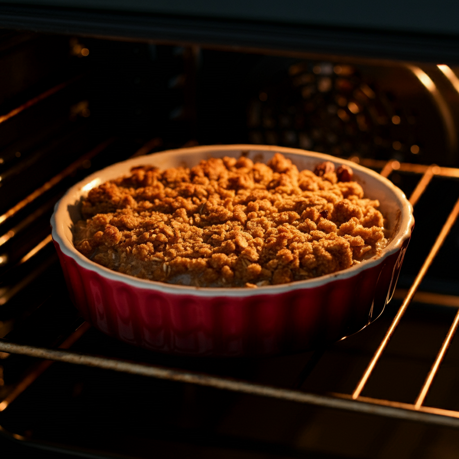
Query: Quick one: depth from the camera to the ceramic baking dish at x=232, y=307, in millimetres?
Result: About 593 mm.
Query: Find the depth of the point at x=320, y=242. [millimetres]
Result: About 634 mm.
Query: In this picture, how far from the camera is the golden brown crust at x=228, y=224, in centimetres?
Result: About 66 cm.
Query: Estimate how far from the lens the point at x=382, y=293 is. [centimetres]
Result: About 64 cm.
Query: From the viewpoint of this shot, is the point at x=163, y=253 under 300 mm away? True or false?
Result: False.
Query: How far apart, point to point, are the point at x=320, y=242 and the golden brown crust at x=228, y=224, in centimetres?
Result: About 7 cm.
